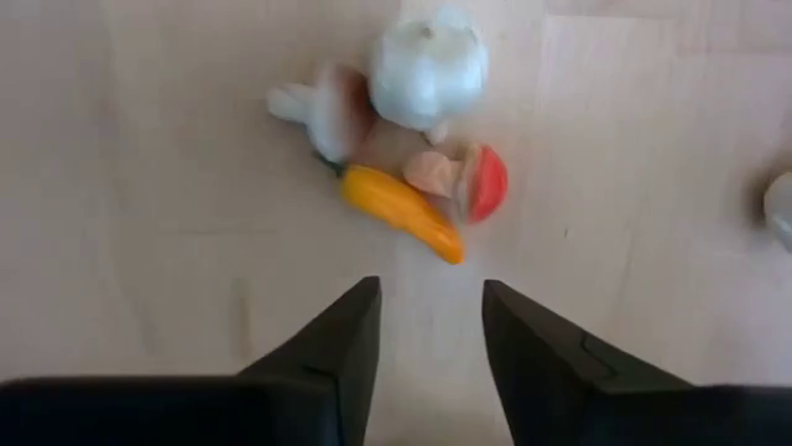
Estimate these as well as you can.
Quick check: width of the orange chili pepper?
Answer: 0.014 metres
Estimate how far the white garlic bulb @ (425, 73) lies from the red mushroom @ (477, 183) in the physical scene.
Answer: 0.037 metres
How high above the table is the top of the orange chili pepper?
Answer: 0.016 metres
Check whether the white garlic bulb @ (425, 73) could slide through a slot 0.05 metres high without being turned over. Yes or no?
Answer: yes
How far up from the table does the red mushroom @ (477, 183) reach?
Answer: 0.021 metres
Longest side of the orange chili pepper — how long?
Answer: 0.047 metres
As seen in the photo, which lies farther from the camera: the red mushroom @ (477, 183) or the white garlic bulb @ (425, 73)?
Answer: the red mushroom
